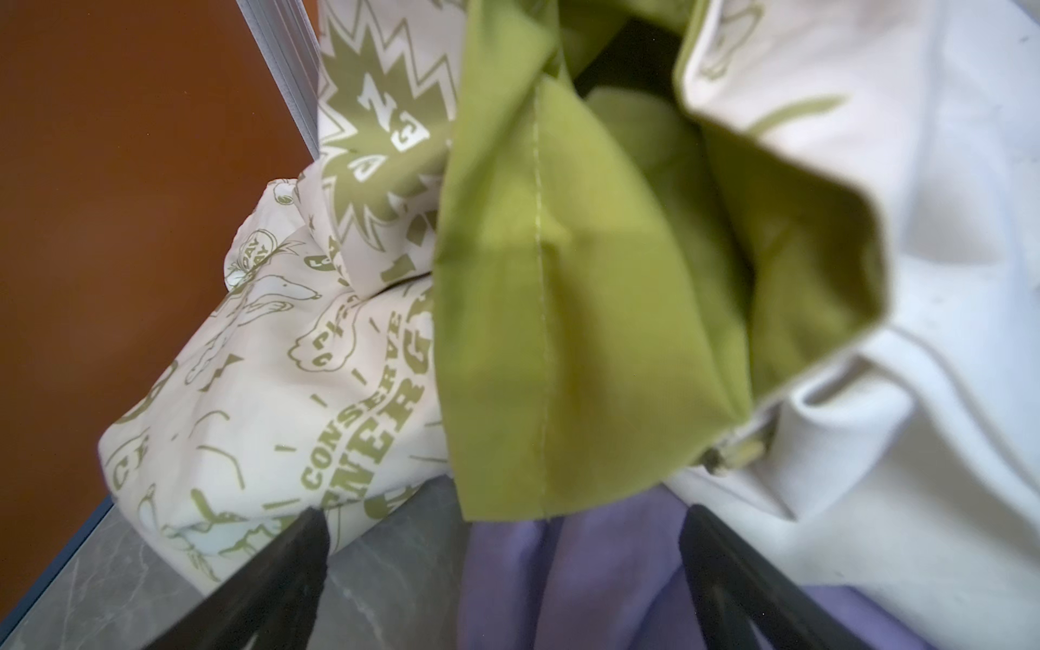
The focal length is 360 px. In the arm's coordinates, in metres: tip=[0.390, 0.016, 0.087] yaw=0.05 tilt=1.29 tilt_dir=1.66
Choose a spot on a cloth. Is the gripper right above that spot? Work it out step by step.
Cloth: at (579, 580)
Spot straight below the gripper: (525, 585)
Error right in the picture ≈ 0.019 m
Error up in the picture ≈ -0.002 m
Picture right, in the arm's axes = (cos(yaw), sin(yaw)) = (cos(0.05), sin(0.05)) = (0.999, 0.050)
Picture up, in the arm's axes = (-sin(yaw), cos(yaw)) = (-0.050, 0.999)
Move = error right · picture right + error up · picture up = 0.019 · (0.999, 0.050) + (-0.002) · (-0.050, 0.999) = (0.019, -0.001) m
New position = tip + move = (0.390, 0.016) + (0.019, -0.001) = (0.409, 0.015) m
Distance to move = √(0.019² + (-0.001)²) = 0.019 m
Lined up (within 0.02 m)? 0.019 < 0.02, so yes
